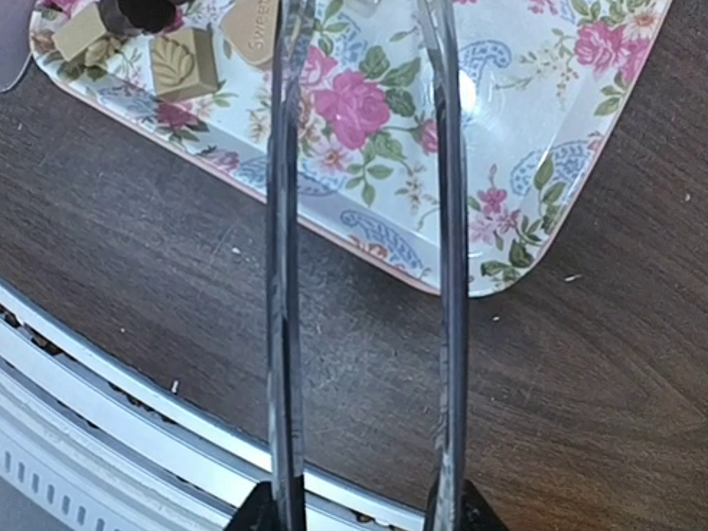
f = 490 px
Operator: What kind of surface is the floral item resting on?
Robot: It is resting on a dark brown surface with a wood-grain look.
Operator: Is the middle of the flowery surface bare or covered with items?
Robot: It is mostly bare, with the small items gathered near its upper left part.
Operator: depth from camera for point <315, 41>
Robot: Close to 15.5cm.
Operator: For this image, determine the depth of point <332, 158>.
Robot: About 16.4cm from the camera.
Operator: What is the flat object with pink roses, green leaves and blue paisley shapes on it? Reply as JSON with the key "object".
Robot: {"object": "tray"}
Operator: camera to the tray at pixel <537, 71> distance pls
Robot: Somewhere near 14.9cm.
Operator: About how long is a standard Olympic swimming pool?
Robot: 50 metres
